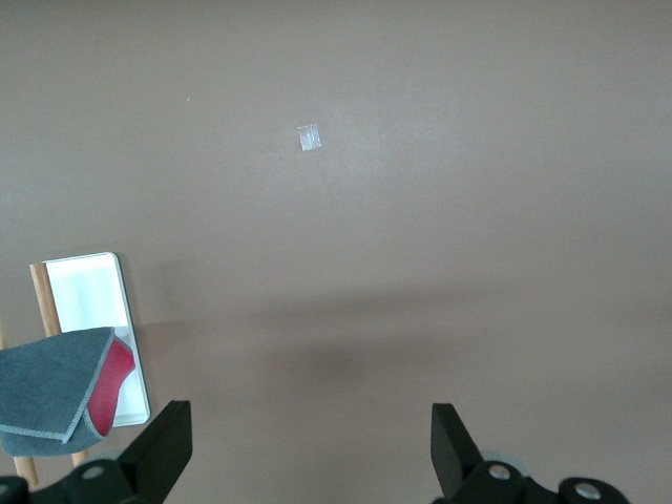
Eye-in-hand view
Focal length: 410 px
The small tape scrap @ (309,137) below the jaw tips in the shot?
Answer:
No.
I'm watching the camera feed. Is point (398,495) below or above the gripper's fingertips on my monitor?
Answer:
Point (398,495) appears below the gripper's fingertips in the shot.
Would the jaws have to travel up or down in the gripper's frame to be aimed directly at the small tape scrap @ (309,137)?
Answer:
Move up.
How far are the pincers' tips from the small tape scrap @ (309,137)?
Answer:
I'd put it at 40.6 cm.
